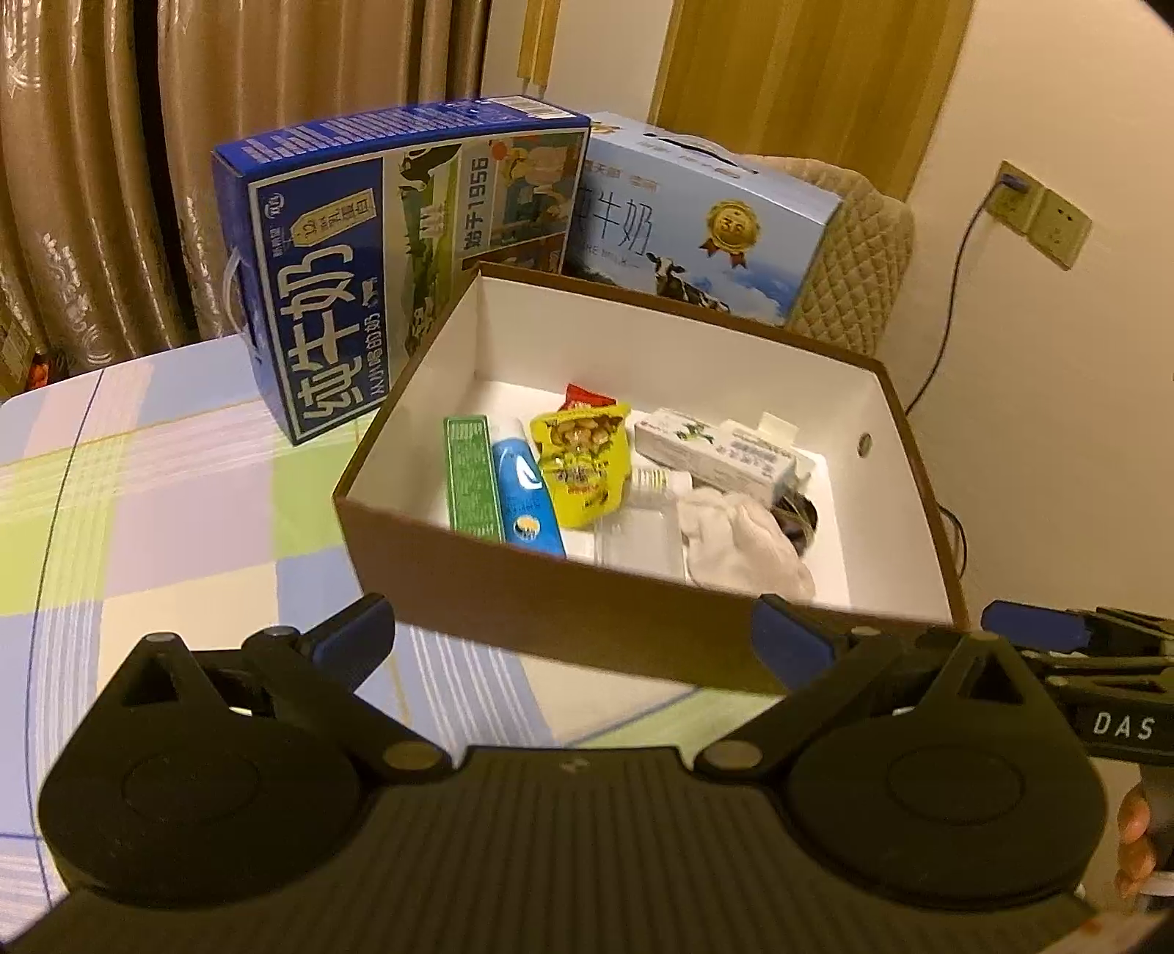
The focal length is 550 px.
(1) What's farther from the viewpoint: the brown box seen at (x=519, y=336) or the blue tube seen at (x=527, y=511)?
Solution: the brown box
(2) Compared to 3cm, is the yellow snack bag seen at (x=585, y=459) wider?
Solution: yes
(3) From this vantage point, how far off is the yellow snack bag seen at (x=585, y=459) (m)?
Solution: 0.394m
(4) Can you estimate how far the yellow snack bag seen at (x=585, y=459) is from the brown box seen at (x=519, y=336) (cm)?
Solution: 12.5cm
